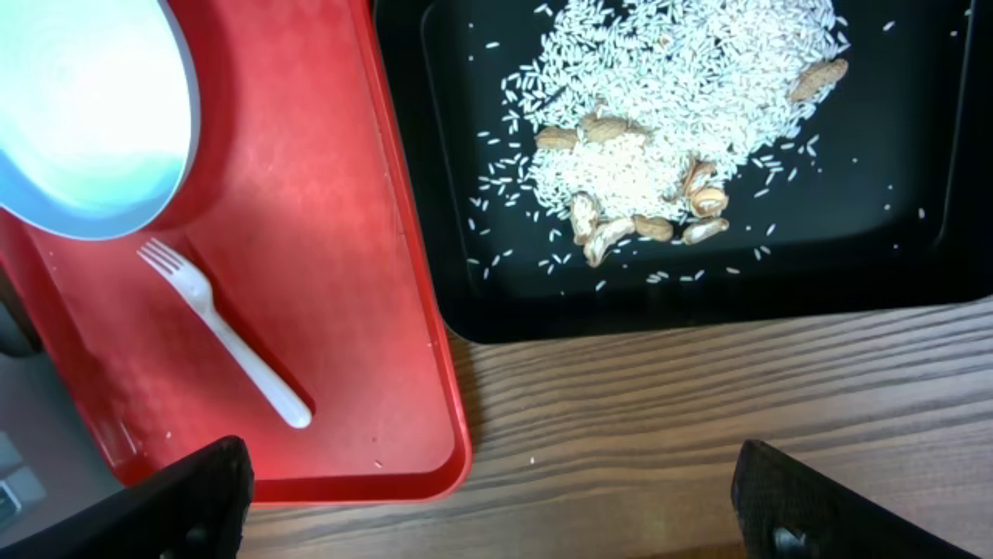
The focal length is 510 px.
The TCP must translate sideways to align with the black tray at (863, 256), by 19.3 cm right.
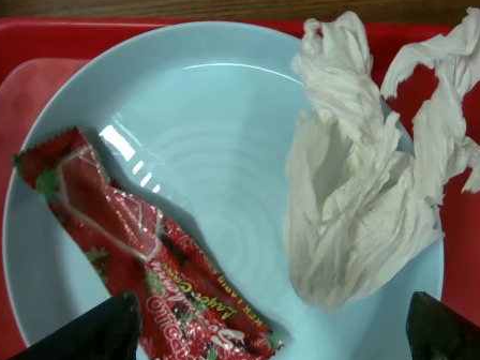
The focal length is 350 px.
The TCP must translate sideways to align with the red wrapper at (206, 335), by 2.9 cm left.
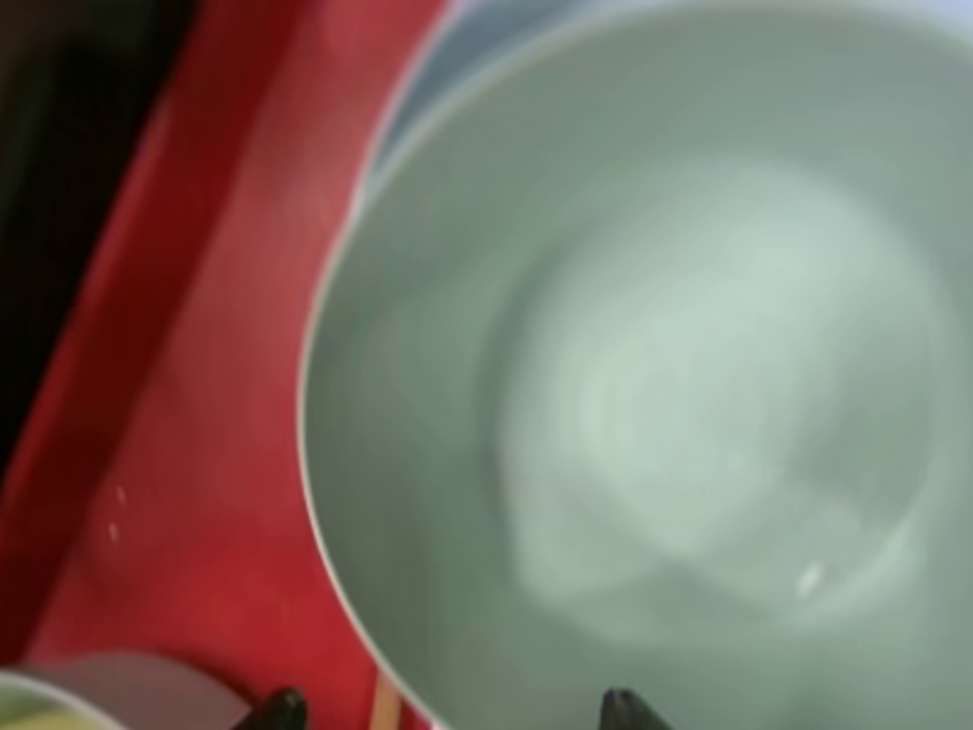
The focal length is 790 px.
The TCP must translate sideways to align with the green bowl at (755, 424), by 5.7 cm right.
